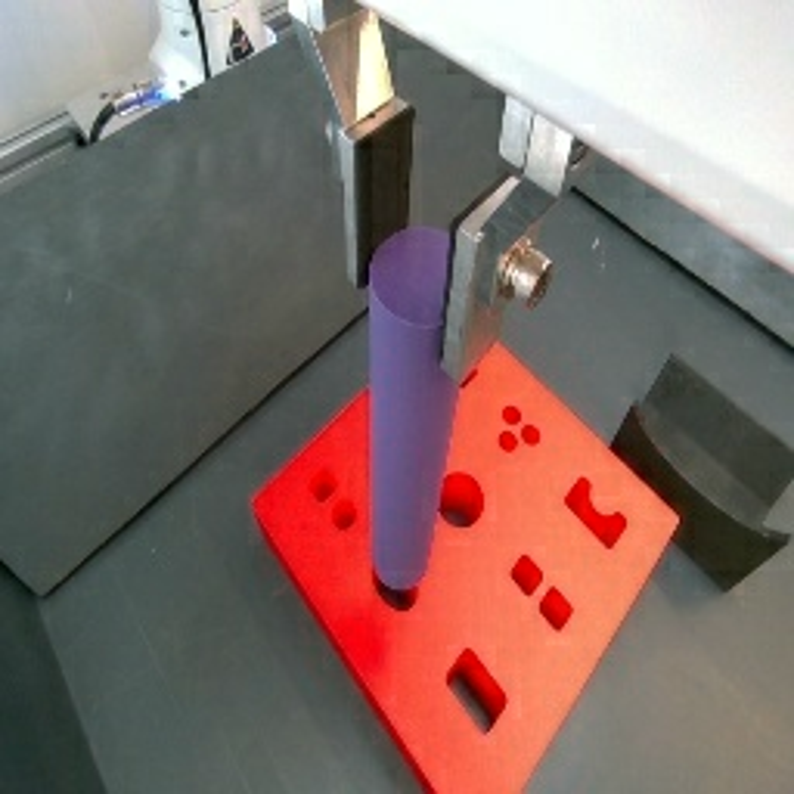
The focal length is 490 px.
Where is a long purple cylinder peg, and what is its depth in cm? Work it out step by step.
Location: (404, 435)
Edges: (370, 417), (451, 417)
Size in pixels = 451 − 370 = 81 px
Real size ≈ 3.0 cm
Distance = focal length × real size ÷ size in pixels = 490 × 3.0 ÷ 81 = 18.1 cm
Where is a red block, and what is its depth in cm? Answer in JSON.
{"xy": [590, 621], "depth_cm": 32.6}
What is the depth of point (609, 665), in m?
0.36
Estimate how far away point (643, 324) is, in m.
0.51
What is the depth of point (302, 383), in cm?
47.5
